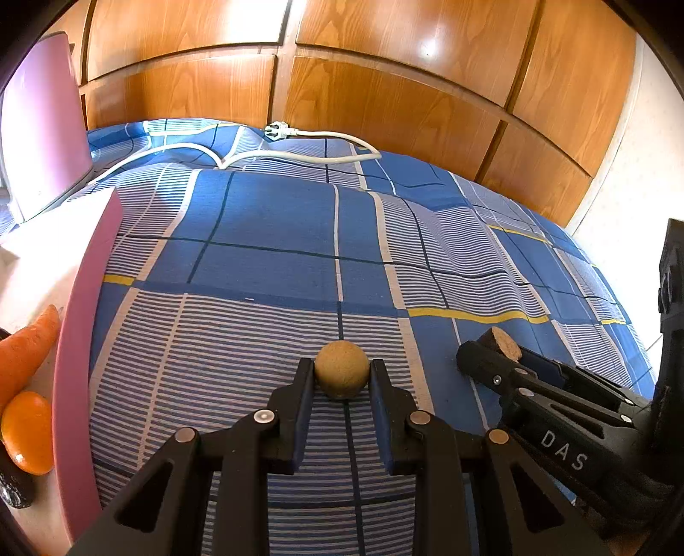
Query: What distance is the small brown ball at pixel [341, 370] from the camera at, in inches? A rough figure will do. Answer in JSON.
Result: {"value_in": 4}
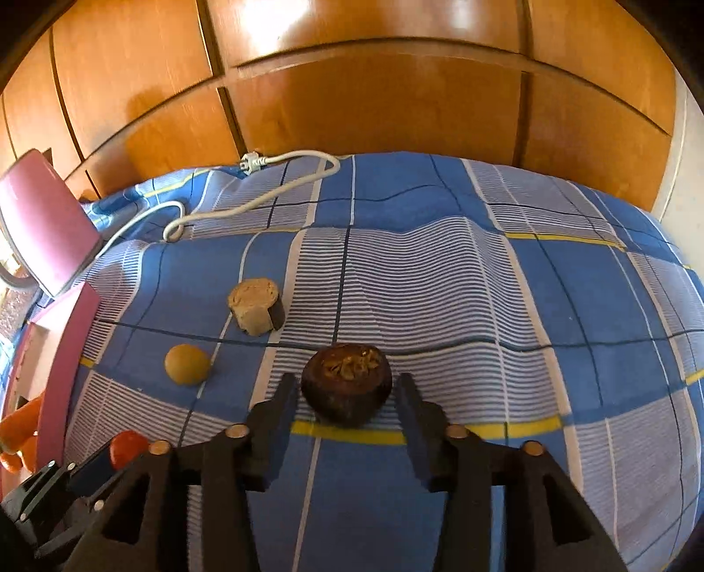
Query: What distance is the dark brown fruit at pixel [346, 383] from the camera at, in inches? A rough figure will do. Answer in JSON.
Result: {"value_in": 5}
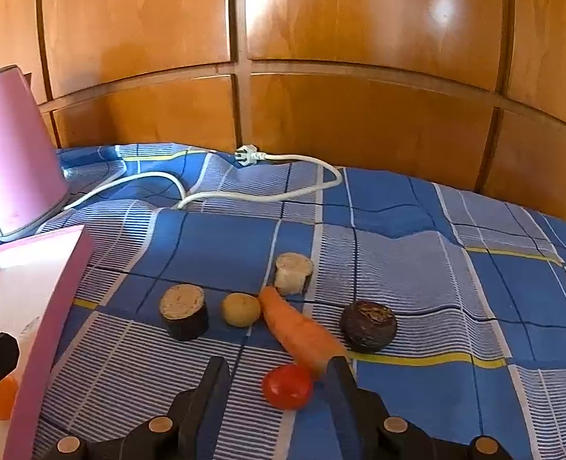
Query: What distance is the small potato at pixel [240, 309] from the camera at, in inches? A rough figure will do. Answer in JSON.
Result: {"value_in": 9}
